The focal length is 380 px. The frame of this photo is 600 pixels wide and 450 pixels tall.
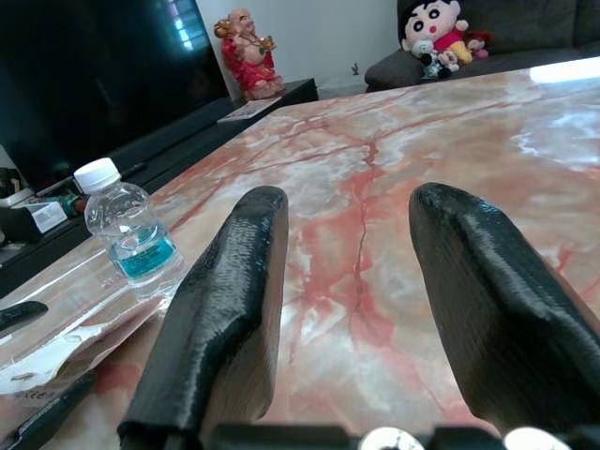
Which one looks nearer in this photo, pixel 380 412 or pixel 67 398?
pixel 380 412

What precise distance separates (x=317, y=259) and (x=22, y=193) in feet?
4.49

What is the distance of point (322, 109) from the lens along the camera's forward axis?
81.0 cm

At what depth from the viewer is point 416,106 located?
645mm

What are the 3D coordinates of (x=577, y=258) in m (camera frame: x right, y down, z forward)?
(0.194, 0.026, 0.261)

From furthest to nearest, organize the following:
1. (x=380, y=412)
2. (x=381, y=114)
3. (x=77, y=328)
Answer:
(x=381, y=114) > (x=77, y=328) > (x=380, y=412)

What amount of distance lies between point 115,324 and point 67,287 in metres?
0.17

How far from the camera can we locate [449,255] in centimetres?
7.4

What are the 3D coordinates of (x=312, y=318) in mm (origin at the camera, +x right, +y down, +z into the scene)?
(12, 72, 283)

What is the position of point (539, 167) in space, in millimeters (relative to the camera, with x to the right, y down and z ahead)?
(240, -53, 373)

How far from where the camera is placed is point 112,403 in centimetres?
26.4

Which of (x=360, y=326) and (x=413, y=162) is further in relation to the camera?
(x=413, y=162)

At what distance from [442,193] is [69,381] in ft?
0.95

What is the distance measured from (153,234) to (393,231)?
21.2 centimetres

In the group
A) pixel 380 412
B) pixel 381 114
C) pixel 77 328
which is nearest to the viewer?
pixel 380 412

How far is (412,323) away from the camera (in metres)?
0.25

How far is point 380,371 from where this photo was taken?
0.748ft

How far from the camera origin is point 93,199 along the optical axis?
0.984 feet

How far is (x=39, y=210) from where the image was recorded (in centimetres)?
108.8

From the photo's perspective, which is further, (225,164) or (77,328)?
(225,164)

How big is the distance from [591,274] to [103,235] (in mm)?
355

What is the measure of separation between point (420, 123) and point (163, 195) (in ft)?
1.38

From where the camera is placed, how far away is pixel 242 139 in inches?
31.17
